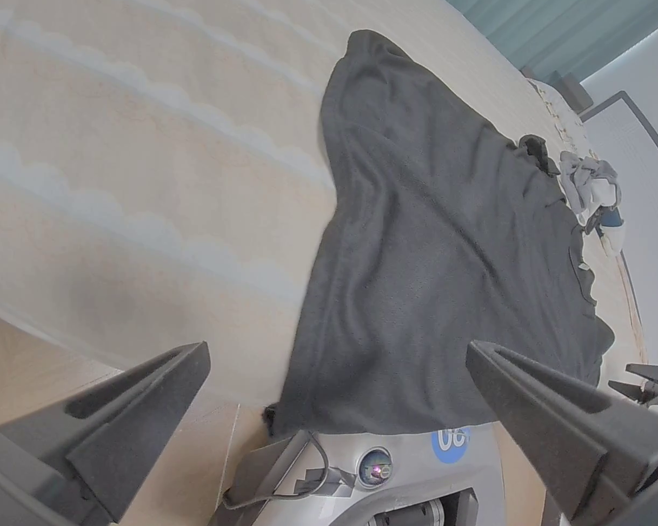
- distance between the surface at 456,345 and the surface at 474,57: 74.5 cm
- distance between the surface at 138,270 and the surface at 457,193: 24.6 cm
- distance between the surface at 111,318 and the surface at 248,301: 6.2 cm
